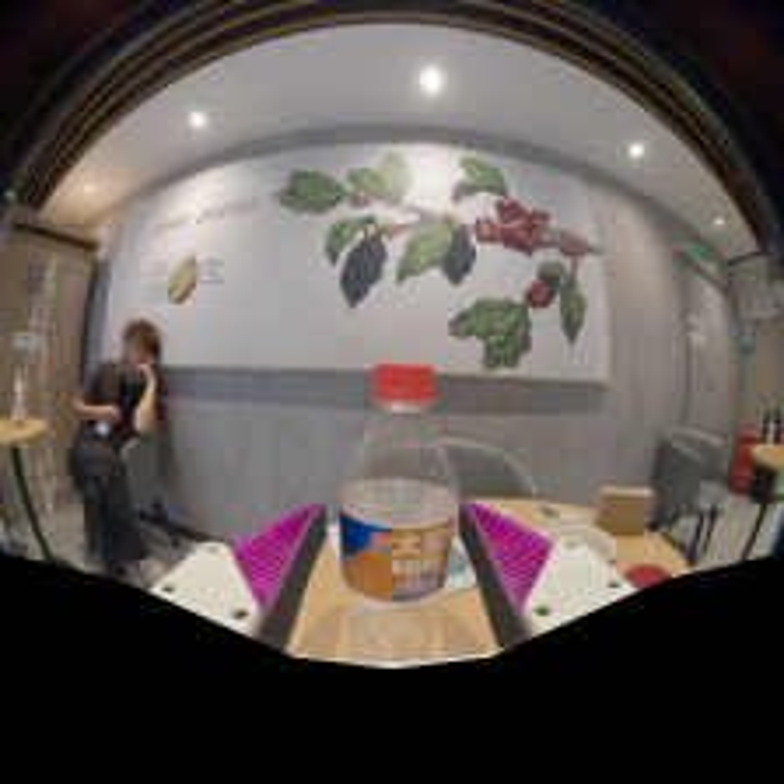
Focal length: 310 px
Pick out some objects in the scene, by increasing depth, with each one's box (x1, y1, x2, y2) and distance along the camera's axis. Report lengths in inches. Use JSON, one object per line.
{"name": "clear plastic bottle", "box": [340, 364, 458, 662], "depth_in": 5.2}
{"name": "dark red round object", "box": [374, 364, 434, 402], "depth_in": 5.7}
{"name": "white bowl", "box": [542, 525, 616, 564], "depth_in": 8.8}
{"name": "round wooden table", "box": [287, 497, 690, 662], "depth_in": 8.9}
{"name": "white paper sheet", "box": [326, 525, 476, 595], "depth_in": 13.0}
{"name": "gray chair", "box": [119, 430, 182, 550], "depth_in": 39.0}
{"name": "gray chair", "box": [441, 438, 536, 500], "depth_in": 43.4}

